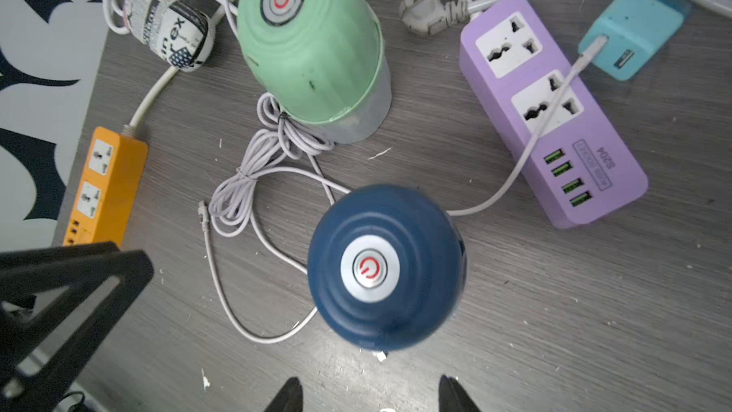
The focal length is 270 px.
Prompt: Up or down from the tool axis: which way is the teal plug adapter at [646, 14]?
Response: up

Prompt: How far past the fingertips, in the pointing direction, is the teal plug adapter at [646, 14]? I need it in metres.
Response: 0.148

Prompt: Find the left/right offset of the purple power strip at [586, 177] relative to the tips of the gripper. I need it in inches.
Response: right by 5.3

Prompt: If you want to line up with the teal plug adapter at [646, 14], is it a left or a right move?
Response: right

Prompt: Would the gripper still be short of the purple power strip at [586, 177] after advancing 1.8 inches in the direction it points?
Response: Yes.

